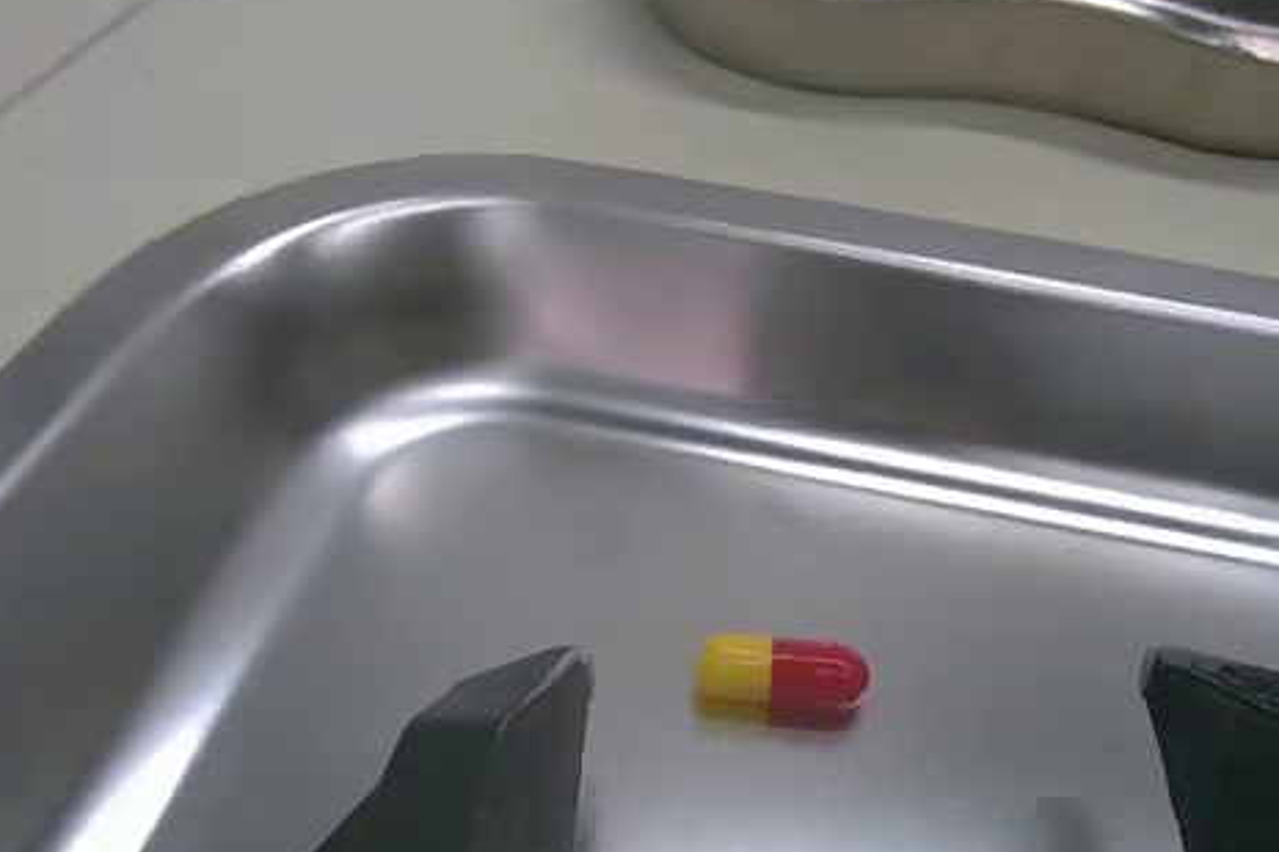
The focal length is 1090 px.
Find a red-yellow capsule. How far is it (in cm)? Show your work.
Location: (781, 674)
Opposite edges: (698, 668), (865, 682)
Size in the image = sqrt((865 - 698)^2 + (682 - 668)^2) = 168 px
Actual size ≈ 1.8 cm
Depth = focal length * actual size / size in the image = 1090 * 1.8 / 168 = 11.7 cm
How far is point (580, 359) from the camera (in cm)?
14.8
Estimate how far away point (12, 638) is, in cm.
9.9
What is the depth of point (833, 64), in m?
0.207
